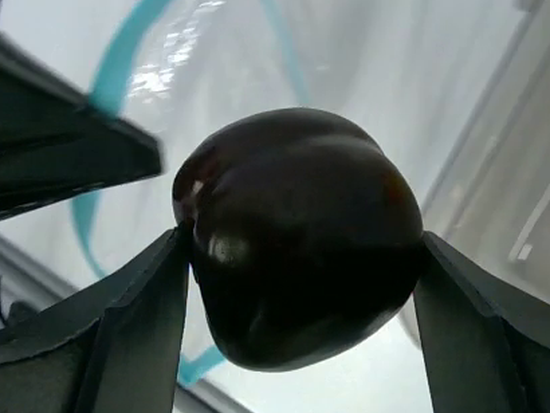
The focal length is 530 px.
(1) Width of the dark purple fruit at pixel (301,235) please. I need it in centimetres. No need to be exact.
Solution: Around 6 centimetres
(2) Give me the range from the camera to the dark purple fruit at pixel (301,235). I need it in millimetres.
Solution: Around 115 millimetres
